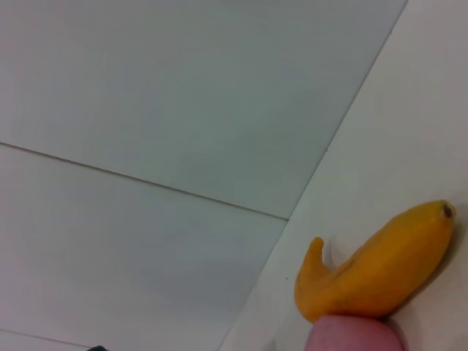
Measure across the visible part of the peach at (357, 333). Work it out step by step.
Physical size ≈ 5.3 cm
Edges: (309, 333), (395, 333)
Size in pixels = 395 − 309 = 86 px
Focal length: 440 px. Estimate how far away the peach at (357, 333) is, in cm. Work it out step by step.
Depth = focal length × physical size / size in pixels = 440 × 5.3 / 86 = 27.1 cm
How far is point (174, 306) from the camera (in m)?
0.675
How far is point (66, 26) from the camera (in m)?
0.416
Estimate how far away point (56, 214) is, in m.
0.564
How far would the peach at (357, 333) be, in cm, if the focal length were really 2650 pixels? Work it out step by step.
Depth = focal length × physical size / size in pixels = 2650 × 5.3 / 86 = 163.3 cm
